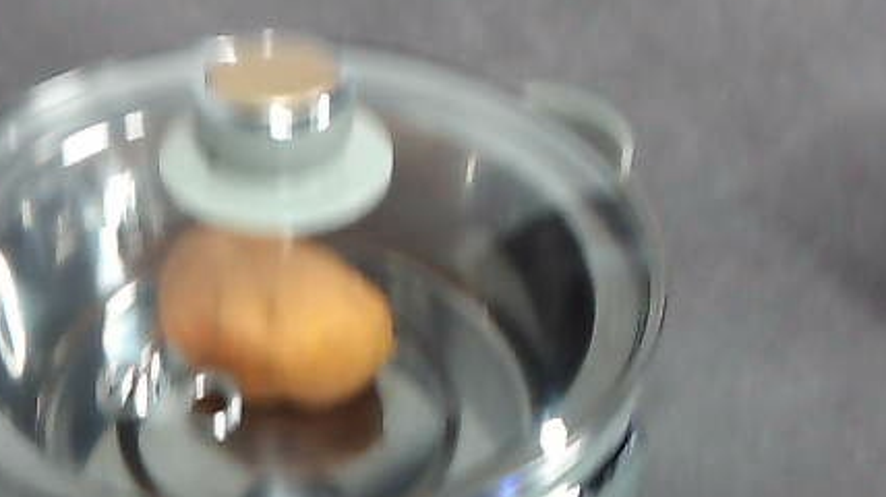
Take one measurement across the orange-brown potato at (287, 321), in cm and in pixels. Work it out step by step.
Real size ≈ 9.0 cm
Edge pixels: (158, 305), (394, 336)
Size in the image = √((394 - 158)² + (336 - 305)²) = 238 px
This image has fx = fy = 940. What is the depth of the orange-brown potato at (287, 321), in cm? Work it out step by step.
Distance = focal length × real size / size in the image = 940 × 9.0 / 238 = 35.5 cm
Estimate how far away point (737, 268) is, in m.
0.489
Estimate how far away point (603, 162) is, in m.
0.339
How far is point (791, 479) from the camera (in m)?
0.404
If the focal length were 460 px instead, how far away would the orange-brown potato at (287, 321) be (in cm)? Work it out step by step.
Distance = focal length × real size / size in the image = 460 × 9.0 / 238 = 17.4 cm
